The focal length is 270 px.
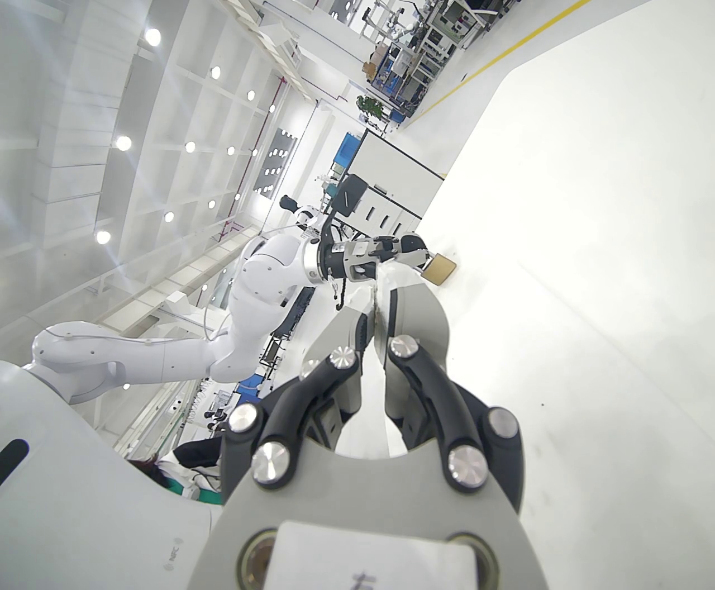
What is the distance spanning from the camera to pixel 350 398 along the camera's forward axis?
87mm

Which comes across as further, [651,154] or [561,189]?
[561,189]

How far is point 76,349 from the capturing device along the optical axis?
0.424 m

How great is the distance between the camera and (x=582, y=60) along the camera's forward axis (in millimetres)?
311

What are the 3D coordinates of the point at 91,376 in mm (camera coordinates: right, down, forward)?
(-481, 171, 444)

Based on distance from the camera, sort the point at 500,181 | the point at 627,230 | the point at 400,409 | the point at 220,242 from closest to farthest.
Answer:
the point at 400,409 → the point at 627,230 → the point at 500,181 → the point at 220,242

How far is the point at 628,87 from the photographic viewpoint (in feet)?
0.757

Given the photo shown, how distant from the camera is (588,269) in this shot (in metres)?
0.203

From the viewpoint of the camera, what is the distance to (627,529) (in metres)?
0.115

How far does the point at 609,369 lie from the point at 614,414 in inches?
1.06

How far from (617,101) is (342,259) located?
0.347m

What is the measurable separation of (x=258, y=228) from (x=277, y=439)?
6806 mm

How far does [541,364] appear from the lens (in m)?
0.202

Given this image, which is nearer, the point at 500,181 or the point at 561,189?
the point at 561,189

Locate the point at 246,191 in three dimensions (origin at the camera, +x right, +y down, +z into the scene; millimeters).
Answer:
(-2591, -2074, 6089)

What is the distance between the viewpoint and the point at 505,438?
6.5 centimetres
